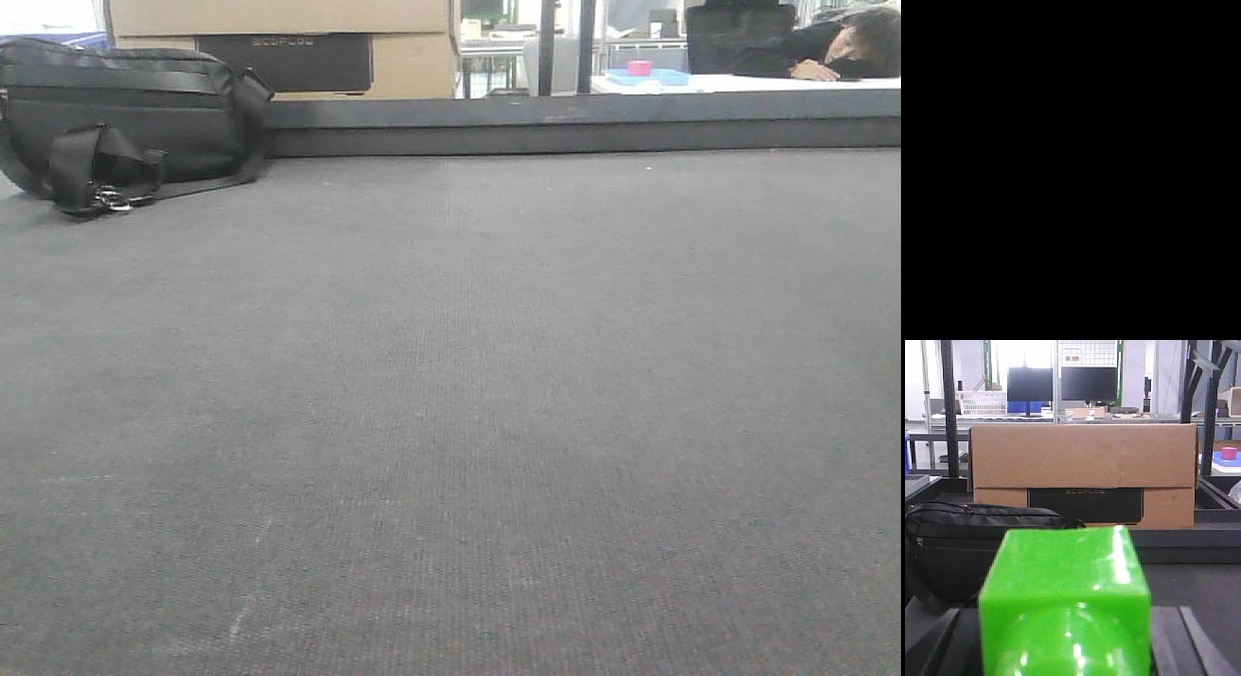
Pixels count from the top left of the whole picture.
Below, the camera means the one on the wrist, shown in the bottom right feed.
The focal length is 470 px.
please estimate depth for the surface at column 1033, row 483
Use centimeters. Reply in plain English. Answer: Roughly 94.3 cm from the viewpoint.
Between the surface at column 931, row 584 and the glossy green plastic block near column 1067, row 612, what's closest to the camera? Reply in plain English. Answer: The glossy green plastic block near column 1067, row 612.
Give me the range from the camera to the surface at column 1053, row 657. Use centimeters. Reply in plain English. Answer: Its depth is about 7.3 cm.
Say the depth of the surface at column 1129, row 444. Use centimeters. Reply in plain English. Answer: Maybe 93.9 cm.
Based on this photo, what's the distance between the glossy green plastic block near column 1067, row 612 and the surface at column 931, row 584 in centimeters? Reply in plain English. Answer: Around 76.3 cm, point to point.
